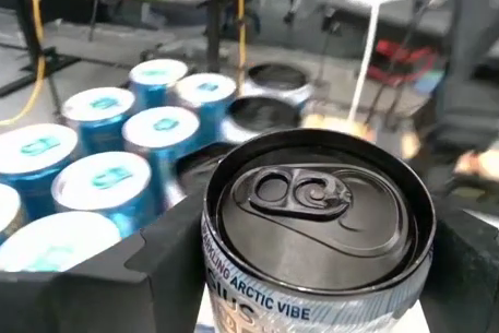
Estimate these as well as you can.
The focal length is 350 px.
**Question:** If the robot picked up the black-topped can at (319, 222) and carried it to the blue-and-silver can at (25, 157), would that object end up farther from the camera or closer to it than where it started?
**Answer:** farther

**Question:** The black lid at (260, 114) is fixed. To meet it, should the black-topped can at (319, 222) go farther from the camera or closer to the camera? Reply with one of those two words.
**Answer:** farther

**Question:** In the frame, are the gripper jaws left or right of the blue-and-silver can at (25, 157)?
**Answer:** right

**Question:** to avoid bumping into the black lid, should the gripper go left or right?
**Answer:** right

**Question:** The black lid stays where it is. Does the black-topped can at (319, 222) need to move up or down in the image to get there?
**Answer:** up

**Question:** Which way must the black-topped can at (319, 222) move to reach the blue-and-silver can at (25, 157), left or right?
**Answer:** left

